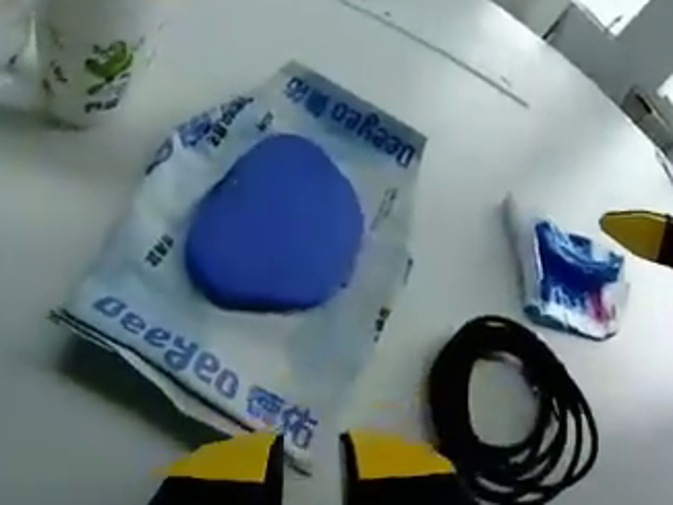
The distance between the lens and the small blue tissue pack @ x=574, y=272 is 30.9 centimetres.
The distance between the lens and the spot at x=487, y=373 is 22.7 centimetres.
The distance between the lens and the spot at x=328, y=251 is 20.4 centimetres.
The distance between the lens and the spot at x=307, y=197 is 21.4 centimetres.
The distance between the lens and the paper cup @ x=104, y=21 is 13.2 centimetres.
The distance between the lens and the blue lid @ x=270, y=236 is 19.0 centimetres.
